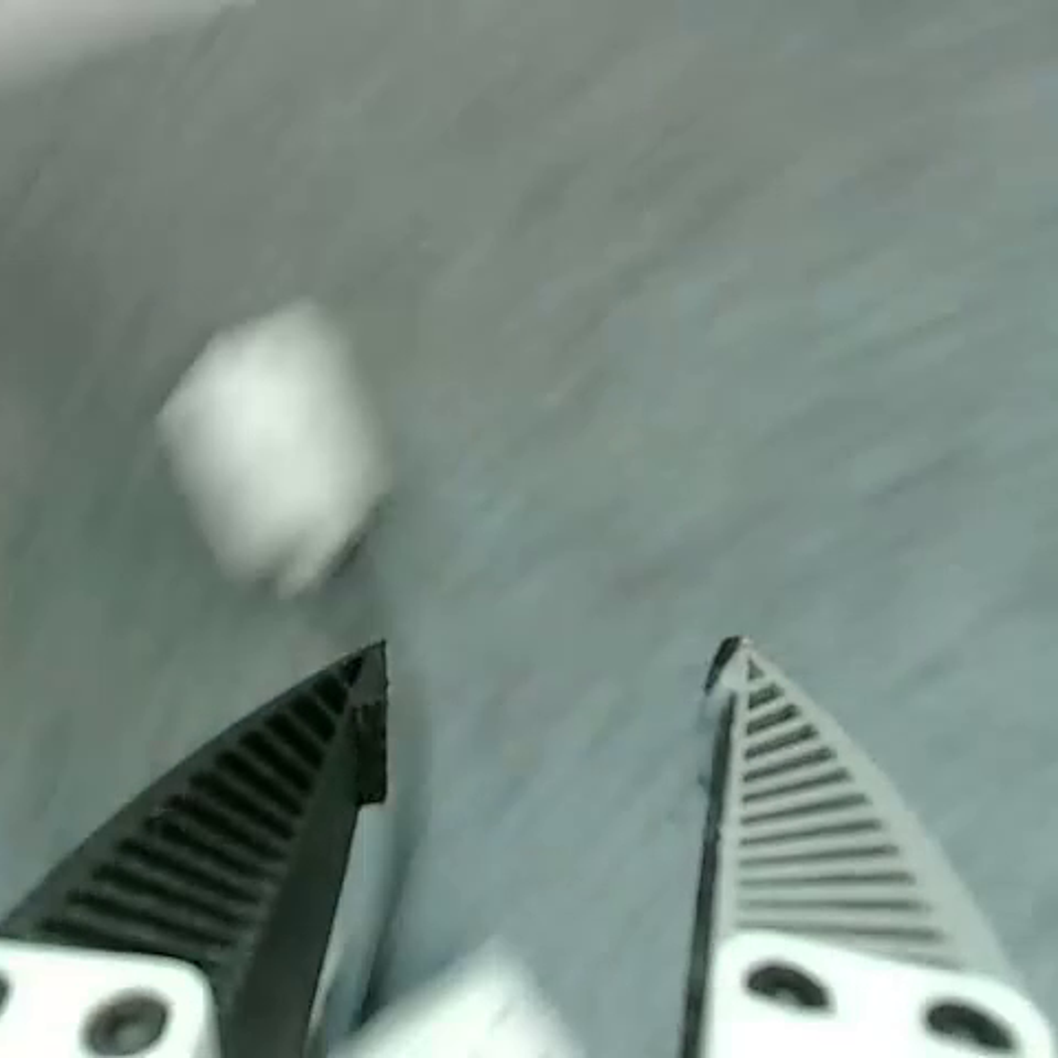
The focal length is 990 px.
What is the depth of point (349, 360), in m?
0.239
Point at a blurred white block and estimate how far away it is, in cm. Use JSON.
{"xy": [272, 441], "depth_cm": 22.1}
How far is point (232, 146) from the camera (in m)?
0.258
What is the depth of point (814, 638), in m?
0.201
